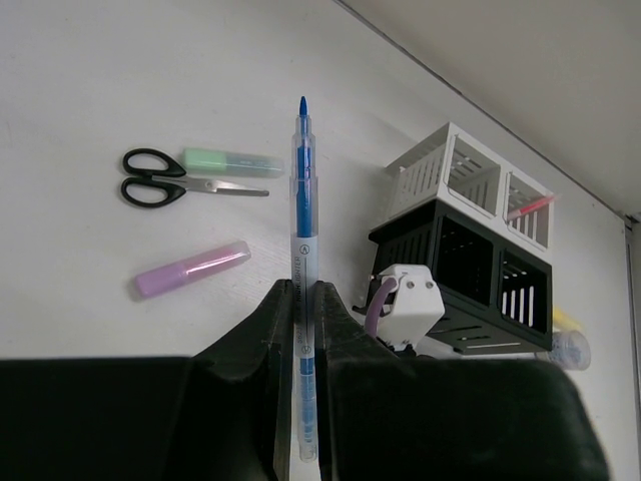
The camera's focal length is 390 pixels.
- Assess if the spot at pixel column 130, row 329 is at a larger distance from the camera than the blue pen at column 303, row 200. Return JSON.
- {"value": true}
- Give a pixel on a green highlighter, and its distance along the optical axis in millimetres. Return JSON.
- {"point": [233, 161], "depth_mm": 442}
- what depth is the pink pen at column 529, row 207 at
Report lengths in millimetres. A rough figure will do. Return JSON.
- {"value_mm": 506}
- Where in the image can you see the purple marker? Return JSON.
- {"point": [191, 269]}
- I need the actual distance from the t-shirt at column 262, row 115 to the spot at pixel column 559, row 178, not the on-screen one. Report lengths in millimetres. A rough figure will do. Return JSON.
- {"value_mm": null}
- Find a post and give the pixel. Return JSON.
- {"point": null}
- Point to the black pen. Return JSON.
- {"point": null}
